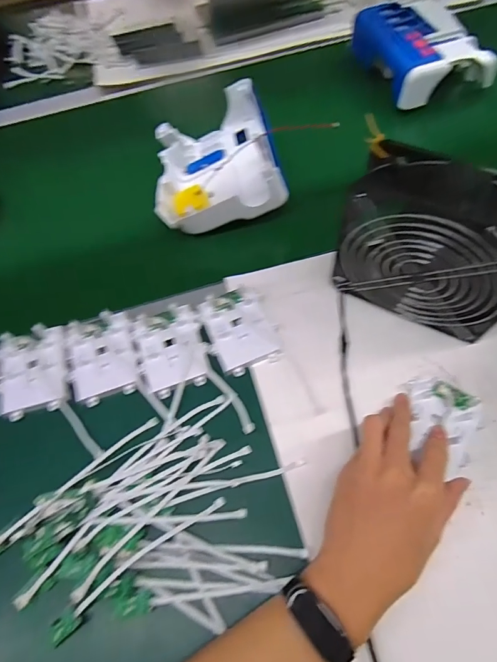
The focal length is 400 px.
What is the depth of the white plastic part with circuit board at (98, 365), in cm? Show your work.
Edges: (73, 321), (91, 407)
Physical size ≈ 8.8 cm
Size in pixels = √((91 − 73)² + (407 − 321)²) = 88 px
Depth = focal length × physical size / size in pixels = 400 × 8.8 / 88 = 40.0 cm
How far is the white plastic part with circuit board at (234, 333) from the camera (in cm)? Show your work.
Edges: (206, 298), (245, 371)
Physical size ≈ 8.4 cm
Size in pixels = √((245 − 206)² + (371 − 298)²) = 83 px
Depth = focal length × physical size / size in pixels = 400 × 8.4 / 83 = 40.5 cm
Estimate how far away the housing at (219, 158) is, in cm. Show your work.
Edges: (227, 86), (269, 212)
Physical size ≈ 16.2 cm
Size in pixels = √((269 − 227)² + (212 − 86)²) = 133 px
Depth = focal length × physical size / size in pixels = 400 × 16.2 / 133 = 48.7 cm
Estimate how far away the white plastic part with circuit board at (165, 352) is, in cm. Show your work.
Edges: (144, 314), (166, 398)
Physical size ≈ 8.6 cm
Size in pixels = √((166 − 144)² + (398 − 314)²) = 87 px
Depth = focal length × physical size / size in pixels = 400 × 8.6 / 87 = 39.5 cm
